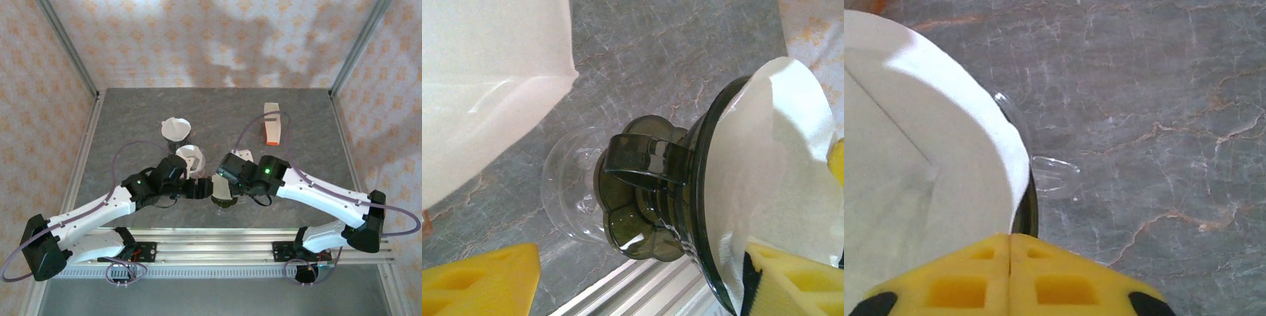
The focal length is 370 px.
Align with the filter at <849, 173>: left or right? Use a full sentence. The lateral correction needed for the filter at <849, 173> is to the left.
What distance along the pointing axis separates the jaws from the filter at <849, 173>? Use a full sentence. Along where the gripper points, the separation between its tips and the filter at <849, 173> is 3.6cm.
